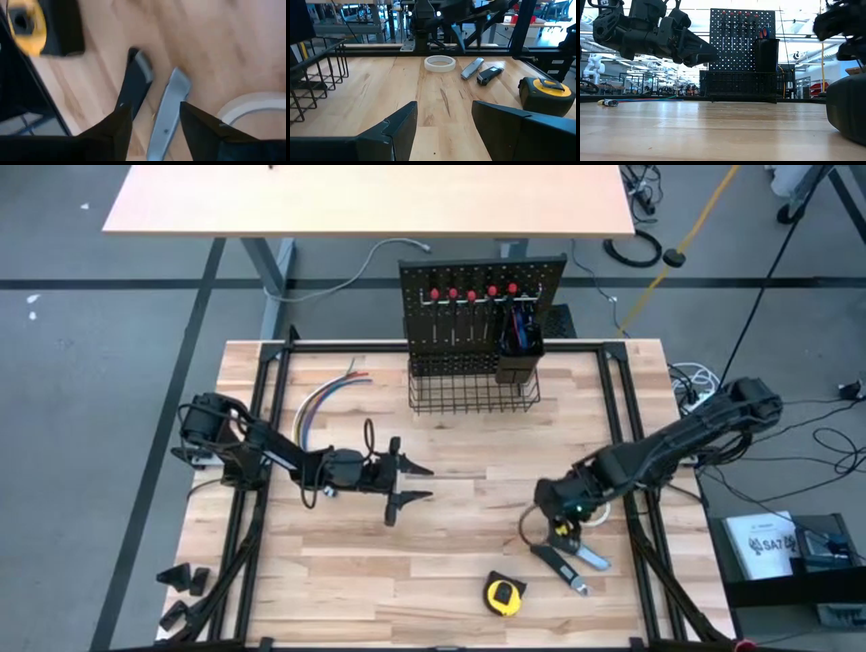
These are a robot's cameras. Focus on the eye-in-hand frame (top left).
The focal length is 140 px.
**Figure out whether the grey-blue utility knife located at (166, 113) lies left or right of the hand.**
Right

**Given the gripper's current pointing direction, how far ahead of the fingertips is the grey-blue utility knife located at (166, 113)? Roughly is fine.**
0.05 m

